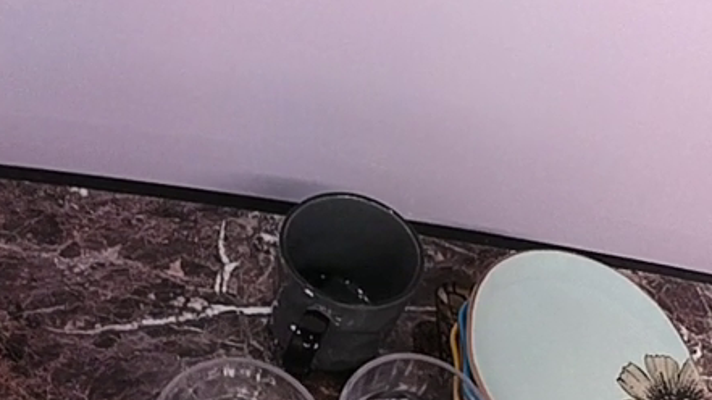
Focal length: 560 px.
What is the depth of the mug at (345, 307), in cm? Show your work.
True size ≈ 11.4 cm
Edge pixels: (340, 369), (356, 195)
Size in the image = sqrt((356 - 340)^2 + (369 - 195)^2) = 175 px
Depth = focal length * true size / size in the image = 560 * 11.4 / 175 = 36.5 cm
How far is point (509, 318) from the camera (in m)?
0.363
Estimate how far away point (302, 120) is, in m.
0.423
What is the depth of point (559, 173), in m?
0.487
